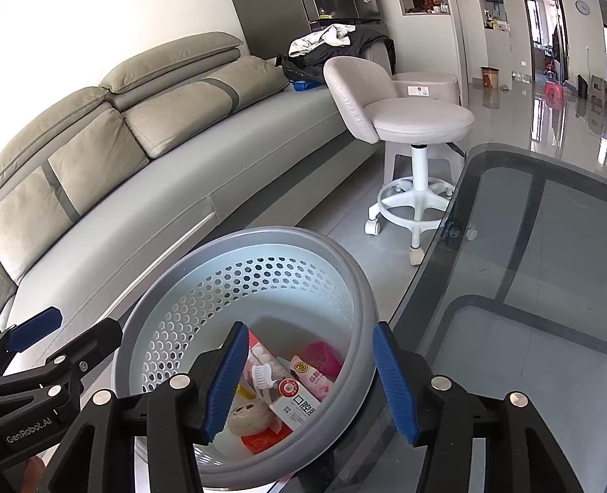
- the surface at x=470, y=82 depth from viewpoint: 2728 millimeters
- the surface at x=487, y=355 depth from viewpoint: 162 millimeters
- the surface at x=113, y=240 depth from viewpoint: 414 millimeters
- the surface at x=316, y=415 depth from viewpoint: 135 millimeters
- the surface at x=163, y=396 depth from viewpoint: 63 millimeters
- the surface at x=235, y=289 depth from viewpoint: 348 millimeters
